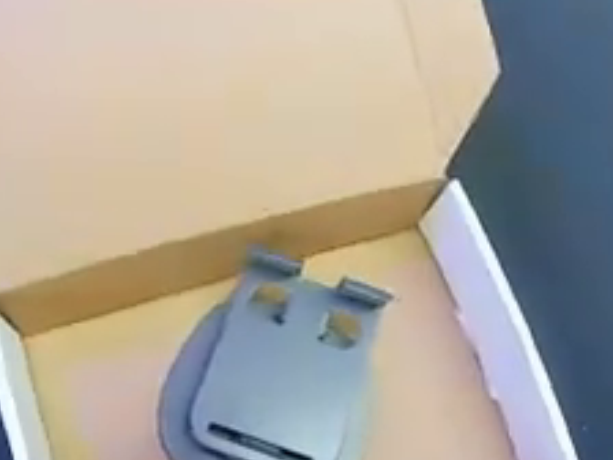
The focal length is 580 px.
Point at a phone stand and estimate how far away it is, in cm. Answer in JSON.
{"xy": [275, 406], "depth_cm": 21.1}
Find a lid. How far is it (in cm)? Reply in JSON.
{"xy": [157, 53], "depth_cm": 19.7}
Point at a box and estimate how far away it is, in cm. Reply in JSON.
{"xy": [499, 362], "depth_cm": 23.0}
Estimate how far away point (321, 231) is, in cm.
23.8
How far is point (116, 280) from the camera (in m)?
0.213
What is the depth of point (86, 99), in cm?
19.1
